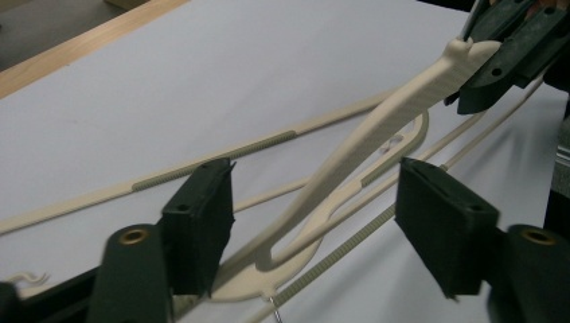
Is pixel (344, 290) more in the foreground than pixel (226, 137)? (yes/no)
yes
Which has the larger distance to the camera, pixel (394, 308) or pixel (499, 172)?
pixel (499, 172)
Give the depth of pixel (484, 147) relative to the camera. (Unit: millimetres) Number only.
266
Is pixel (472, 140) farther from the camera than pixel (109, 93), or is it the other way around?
pixel (109, 93)
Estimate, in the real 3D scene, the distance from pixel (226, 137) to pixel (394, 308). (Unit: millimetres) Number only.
193
